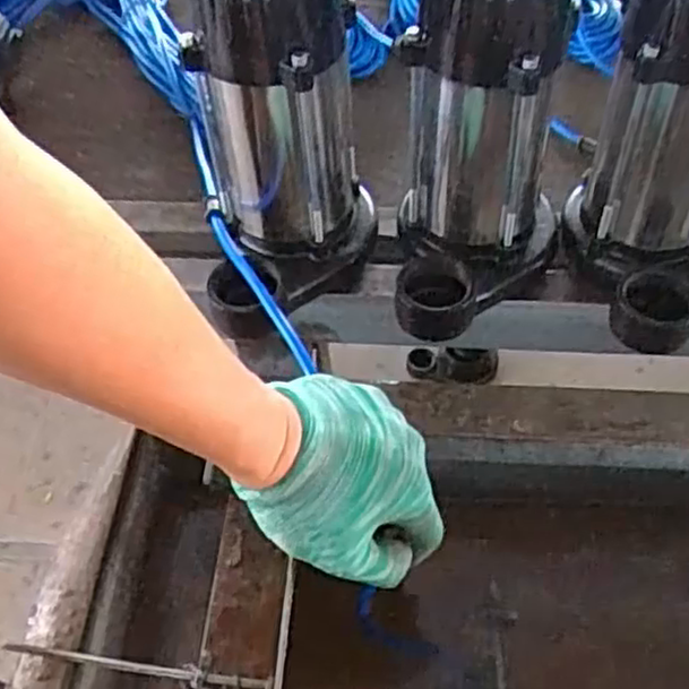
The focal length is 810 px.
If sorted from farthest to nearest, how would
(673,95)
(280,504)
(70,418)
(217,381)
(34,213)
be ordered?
(70,418) > (673,95) > (280,504) > (217,381) > (34,213)

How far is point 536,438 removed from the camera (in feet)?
1.77

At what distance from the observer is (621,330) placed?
55.8 cm

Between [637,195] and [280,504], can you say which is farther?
[637,195]

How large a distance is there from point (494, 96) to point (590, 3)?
355mm

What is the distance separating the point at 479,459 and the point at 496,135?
0.22 meters

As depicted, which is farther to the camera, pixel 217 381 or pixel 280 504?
pixel 280 504

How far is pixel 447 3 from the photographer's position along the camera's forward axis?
0.47 meters

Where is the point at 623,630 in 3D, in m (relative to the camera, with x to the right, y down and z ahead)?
(0.199, 0.203, 0.571)

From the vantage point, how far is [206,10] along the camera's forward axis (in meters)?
0.48

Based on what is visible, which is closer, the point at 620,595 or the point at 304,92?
the point at 304,92

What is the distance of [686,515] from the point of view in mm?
589

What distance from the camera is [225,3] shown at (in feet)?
1.54

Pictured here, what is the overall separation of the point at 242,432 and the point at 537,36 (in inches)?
11.04

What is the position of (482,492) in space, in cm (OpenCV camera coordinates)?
(10.2, 10.9, 59.1)

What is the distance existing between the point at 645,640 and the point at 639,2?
1.387 feet

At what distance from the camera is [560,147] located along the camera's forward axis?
2.338 feet

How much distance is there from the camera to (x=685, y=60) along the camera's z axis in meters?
0.46

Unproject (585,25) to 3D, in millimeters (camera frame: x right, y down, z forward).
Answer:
(230, -304, 763)

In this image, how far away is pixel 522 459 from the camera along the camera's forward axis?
0.56 meters

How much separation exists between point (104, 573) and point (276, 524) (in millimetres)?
124

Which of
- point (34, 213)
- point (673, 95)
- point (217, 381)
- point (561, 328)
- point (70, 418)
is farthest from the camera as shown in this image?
point (70, 418)

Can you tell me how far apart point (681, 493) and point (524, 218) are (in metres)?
0.23
